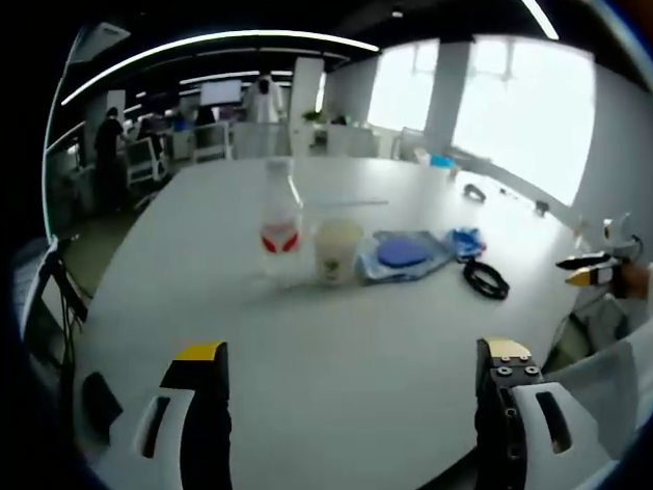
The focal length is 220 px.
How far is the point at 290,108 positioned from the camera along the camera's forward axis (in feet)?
15.35

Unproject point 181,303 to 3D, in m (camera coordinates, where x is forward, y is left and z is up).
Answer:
(0.261, 0.213, -0.082)

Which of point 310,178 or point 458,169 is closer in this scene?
point 310,178

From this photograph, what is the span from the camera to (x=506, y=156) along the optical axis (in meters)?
1.67

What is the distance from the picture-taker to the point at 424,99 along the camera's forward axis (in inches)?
101.81

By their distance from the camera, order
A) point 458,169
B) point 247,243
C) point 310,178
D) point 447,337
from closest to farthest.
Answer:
point 447,337, point 247,243, point 310,178, point 458,169

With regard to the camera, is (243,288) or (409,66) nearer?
(243,288)

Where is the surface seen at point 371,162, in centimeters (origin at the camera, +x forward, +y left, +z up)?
(108.0, -22.7, 43.2)

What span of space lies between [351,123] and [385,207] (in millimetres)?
3218

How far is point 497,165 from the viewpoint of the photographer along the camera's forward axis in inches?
70.98

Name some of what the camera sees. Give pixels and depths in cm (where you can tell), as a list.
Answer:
- red label (290,244): 27.1 cm
- coiled black cable (485,278)
- white table (304,348): 23.4 cm
- small blue packet (467,242): 44.8 cm
- pale cup (337,249): 28.4 cm
- blue disc (403,252): 39.0 cm

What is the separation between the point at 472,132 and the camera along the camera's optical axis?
6.554 feet

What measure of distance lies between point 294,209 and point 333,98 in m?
6.36

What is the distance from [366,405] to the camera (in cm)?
17.8

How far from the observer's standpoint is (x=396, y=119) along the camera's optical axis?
3277mm

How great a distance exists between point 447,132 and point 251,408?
3218 mm

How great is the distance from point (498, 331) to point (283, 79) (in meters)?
6.39

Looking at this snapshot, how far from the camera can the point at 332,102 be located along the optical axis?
17.184ft
